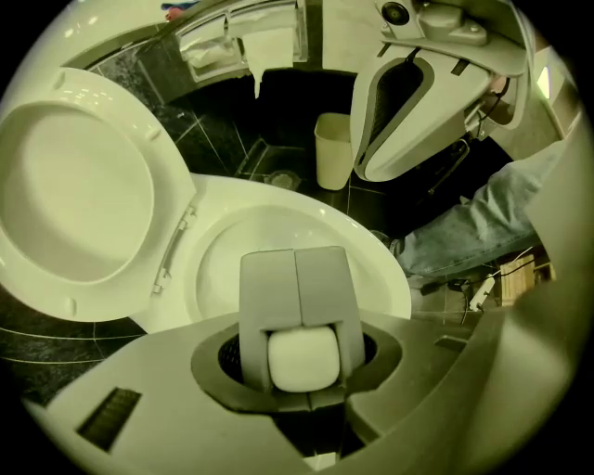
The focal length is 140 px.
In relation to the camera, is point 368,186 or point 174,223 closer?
point 174,223

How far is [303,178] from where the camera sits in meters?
0.807

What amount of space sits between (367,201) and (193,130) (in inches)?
35.74

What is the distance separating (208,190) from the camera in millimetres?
301

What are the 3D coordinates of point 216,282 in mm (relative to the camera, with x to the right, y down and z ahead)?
(-198, 120, 320)

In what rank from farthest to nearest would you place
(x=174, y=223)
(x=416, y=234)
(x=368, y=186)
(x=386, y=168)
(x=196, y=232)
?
(x=368, y=186) > (x=416, y=234) > (x=196, y=232) > (x=174, y=223) > (x=386, y=168)

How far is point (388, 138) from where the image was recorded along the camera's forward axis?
6.3 centimetres

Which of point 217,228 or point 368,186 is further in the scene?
point 368,186

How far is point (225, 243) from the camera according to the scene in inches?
13.02

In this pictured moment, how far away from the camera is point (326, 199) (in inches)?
28.88

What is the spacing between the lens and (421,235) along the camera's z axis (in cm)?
43.0

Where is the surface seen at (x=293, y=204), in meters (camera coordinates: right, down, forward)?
(-0.002, -0.060, 0.268)

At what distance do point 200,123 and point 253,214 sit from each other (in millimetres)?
575

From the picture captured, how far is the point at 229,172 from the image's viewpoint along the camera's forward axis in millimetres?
762

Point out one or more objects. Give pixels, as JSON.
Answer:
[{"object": "toilet brush", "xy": [302, 361]}]

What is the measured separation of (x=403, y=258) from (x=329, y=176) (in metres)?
0.505

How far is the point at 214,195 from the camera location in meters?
0.295

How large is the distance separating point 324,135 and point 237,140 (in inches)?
20.58
